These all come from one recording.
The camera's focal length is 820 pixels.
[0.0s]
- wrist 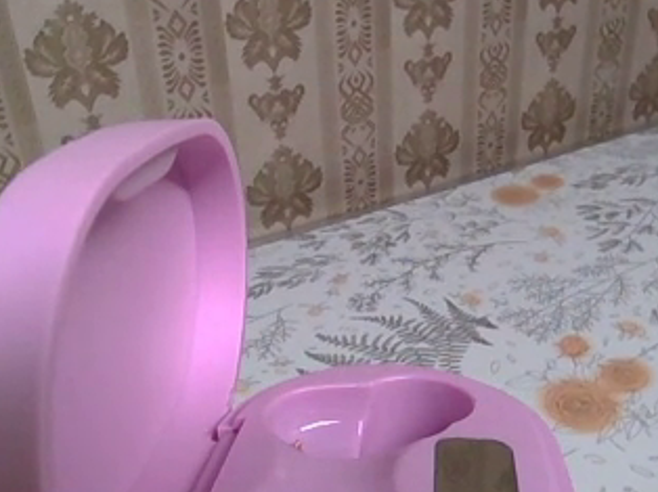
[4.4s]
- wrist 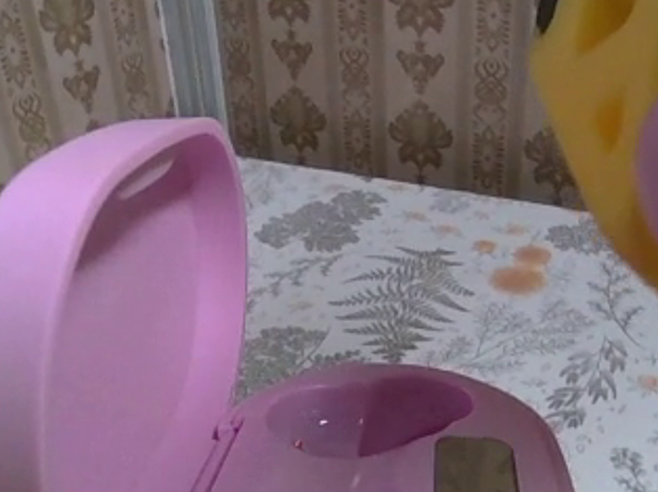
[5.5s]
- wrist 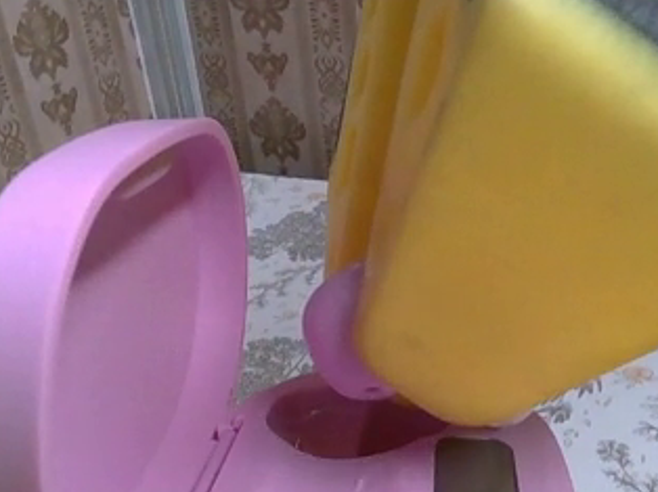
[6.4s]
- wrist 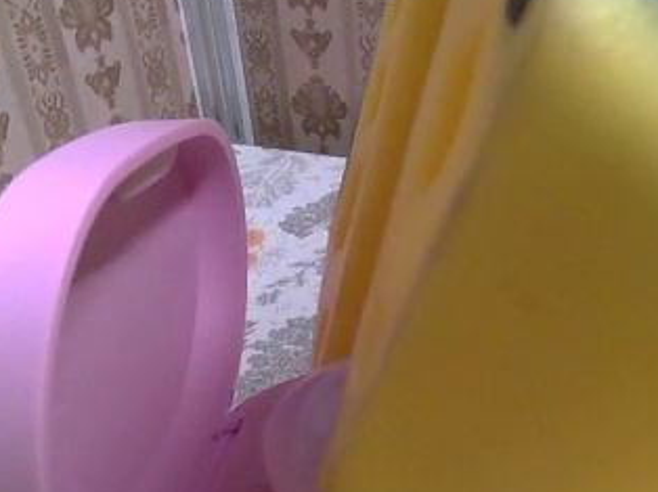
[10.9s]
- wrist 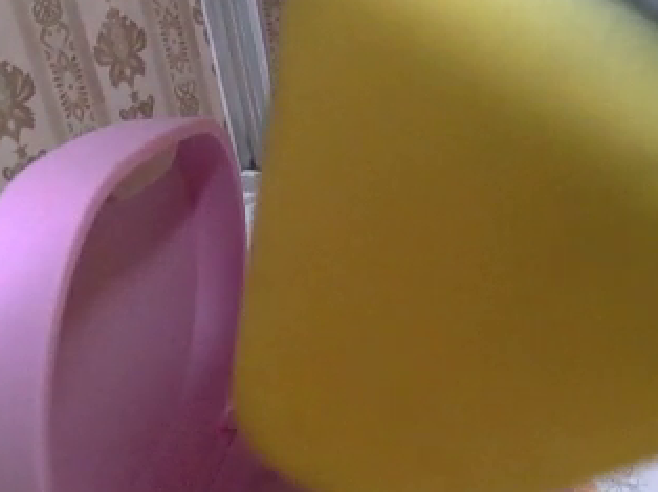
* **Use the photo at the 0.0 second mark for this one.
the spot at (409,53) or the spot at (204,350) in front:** spot at (204,350)
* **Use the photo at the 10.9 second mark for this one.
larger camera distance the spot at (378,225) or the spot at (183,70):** spot at (183,70)
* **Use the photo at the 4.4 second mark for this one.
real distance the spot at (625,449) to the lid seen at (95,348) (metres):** 0.418
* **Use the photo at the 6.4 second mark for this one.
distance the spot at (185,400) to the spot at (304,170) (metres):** 0.701
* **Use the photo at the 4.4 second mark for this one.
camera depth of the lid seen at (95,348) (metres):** 0.079
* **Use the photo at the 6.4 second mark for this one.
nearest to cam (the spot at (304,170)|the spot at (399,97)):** spot at (399,97)
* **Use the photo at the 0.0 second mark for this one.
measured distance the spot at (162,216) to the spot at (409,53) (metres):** 0.613
